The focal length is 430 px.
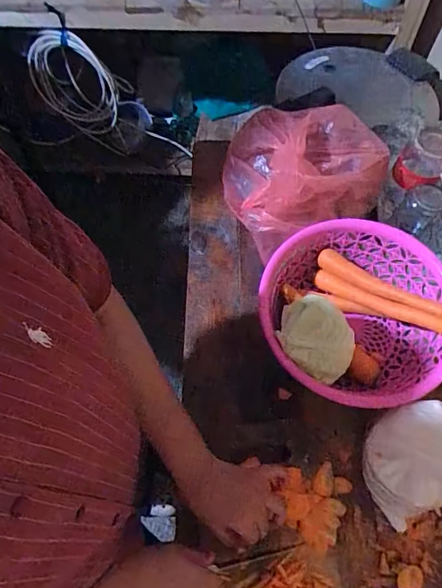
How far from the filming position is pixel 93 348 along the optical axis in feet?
1.516

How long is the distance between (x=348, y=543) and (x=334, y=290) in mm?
336

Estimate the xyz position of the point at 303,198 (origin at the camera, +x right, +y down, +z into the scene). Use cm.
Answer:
(11.7, -13.6, 61.6)

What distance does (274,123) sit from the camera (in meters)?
0.741

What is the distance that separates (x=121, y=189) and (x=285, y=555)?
5.058 feet

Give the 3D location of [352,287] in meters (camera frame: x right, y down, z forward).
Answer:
(0.193, -0.009, 0.631)

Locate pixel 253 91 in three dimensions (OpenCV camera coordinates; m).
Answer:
(0.123, -0.758, 1.613)

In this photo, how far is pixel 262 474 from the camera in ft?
1.680

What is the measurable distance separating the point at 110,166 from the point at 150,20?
25.15 inches

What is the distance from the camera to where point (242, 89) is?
162.4 centimetres

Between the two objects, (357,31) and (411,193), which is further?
(357,31)

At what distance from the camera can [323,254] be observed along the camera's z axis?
2.133 ft

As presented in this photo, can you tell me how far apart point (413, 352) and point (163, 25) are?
1.104 meters

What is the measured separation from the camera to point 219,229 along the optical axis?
0.755m

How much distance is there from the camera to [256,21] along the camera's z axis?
3.815ft

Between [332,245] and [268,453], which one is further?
[332,245]

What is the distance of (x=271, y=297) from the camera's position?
0.610 metres

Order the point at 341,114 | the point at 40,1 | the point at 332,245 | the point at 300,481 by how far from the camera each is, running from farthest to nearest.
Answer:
the point at 40,1, the point at 341,114, the point at 332,245, the point at 300,481

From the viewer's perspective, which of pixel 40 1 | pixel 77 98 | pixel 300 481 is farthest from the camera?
pixel 77 98

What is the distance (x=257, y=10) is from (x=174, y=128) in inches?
24.03

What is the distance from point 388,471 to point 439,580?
6.98 inches

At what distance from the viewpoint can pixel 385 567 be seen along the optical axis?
536mm

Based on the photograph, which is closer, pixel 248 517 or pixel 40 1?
pixel 248 517
